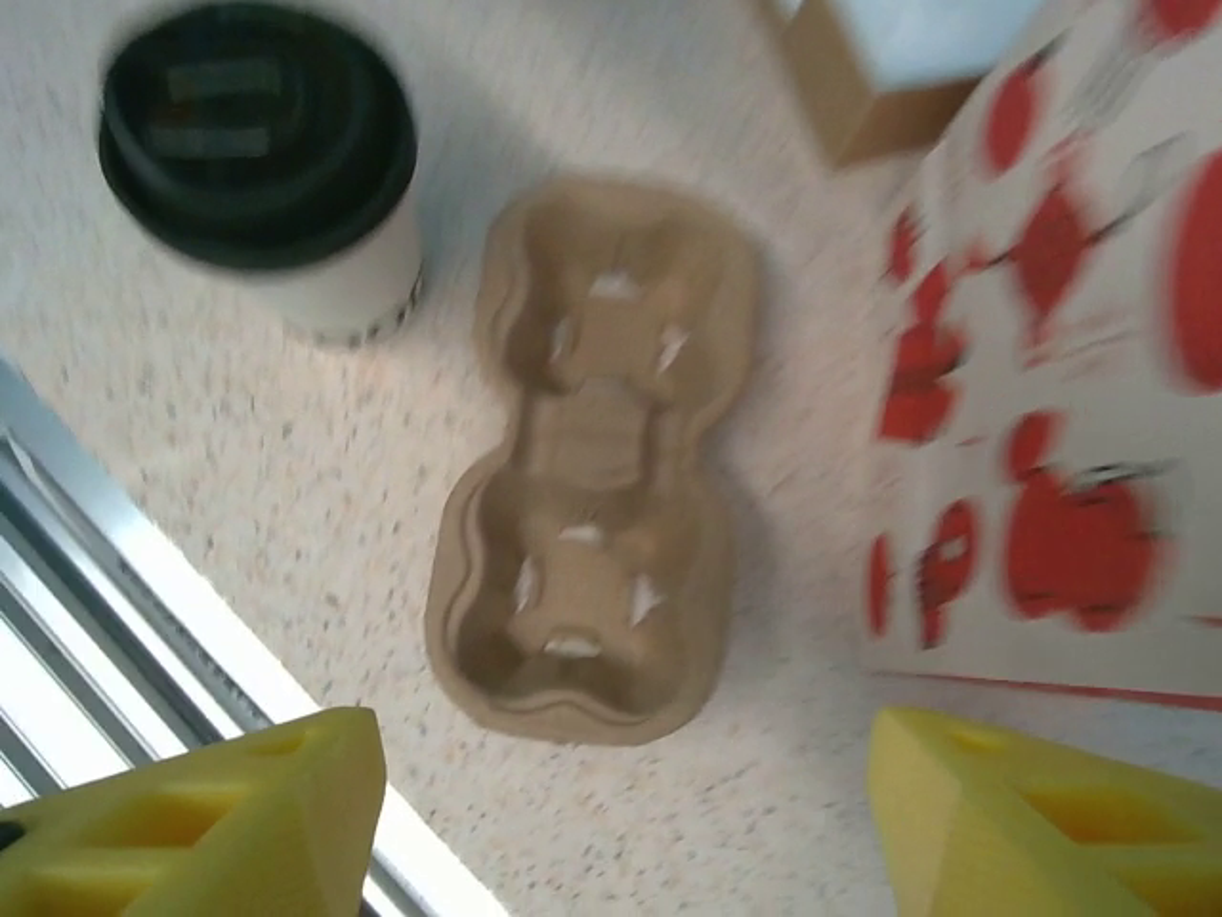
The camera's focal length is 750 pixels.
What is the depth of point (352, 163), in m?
0.207
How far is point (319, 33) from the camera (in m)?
0.214
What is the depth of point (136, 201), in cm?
20.4
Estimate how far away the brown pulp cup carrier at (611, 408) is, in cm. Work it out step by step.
Physical size: about 20.9 cm
Edge pixels: (557, 739), (648, 189)
Apparent size = sqrt((648 - 557)^2 + (739 - 189)^2) = 557 px
Distance = focal length * physical size / apparent size = 750 * 20.9 / 557 = 28.1 cm
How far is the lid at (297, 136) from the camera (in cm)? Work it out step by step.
Physical size: about 8.5 cm
Edge pixels: (100, 136), (415, 136)
Apparent size = 415 - 100 = 315 px
Distance = focal length * physical size / apparent size = 750 * 8.5 / 315 = 20.2 cm
